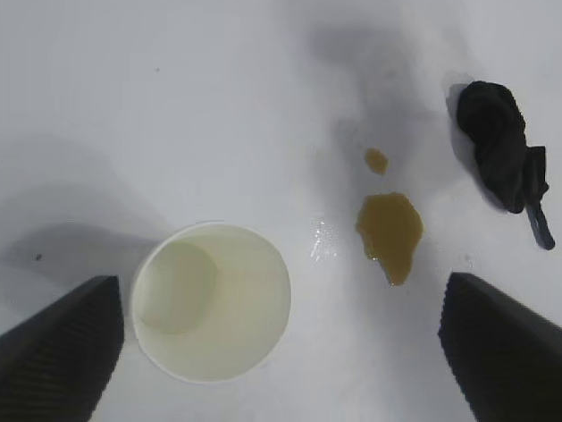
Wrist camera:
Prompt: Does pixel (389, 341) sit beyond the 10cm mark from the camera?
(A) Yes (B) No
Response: A

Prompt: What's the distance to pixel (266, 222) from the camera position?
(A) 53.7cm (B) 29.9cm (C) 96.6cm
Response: B

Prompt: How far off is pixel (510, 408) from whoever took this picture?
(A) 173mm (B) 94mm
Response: B

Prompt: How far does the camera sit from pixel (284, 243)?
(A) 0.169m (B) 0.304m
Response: B

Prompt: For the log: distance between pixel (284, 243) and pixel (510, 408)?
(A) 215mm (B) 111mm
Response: A

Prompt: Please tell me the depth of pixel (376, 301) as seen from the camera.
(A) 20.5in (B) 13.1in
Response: B

